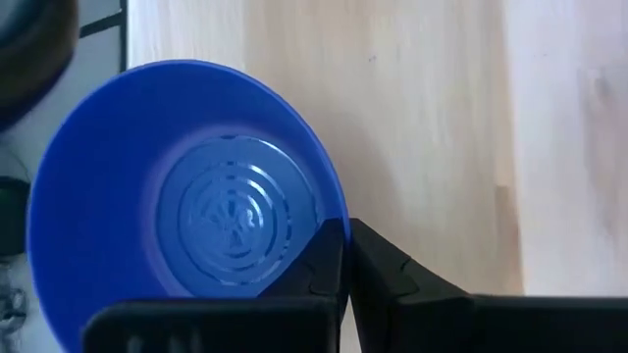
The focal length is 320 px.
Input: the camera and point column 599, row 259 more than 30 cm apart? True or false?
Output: false
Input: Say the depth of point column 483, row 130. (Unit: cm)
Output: Around 24.7 cm.
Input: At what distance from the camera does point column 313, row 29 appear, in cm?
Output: Point column 313, row 29 sits about 31.2 cm away.
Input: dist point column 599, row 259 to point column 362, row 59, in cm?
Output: Estimated: 23.6 cm.
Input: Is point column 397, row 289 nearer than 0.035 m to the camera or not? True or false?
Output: false
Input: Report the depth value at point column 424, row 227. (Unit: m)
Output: Maybe 0.263 m.
